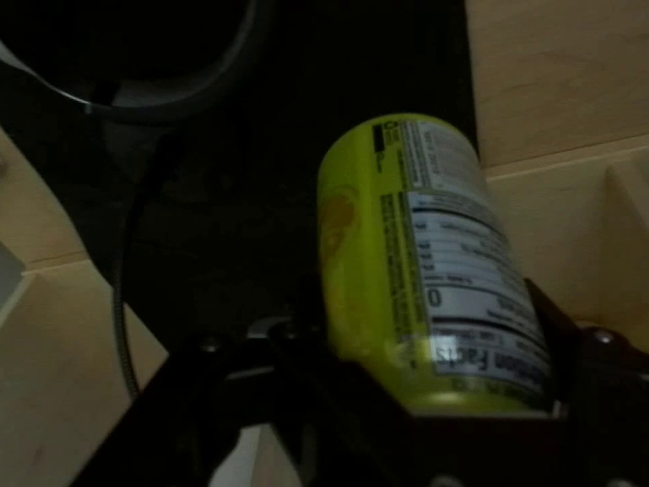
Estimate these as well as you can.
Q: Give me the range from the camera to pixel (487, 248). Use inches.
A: 5 inches
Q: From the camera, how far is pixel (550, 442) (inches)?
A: 3 inches
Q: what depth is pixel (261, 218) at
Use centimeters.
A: 48 centimeters
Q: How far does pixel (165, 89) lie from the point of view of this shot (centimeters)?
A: 34 centimeters
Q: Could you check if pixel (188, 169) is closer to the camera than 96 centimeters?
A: yes
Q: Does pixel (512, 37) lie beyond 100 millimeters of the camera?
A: yes
